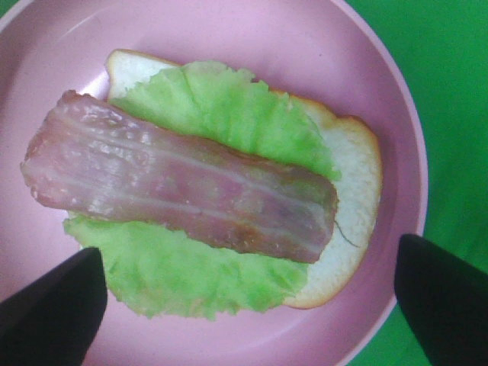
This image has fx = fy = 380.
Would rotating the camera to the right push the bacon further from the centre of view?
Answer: Yes
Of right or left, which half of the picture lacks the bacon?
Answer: Right
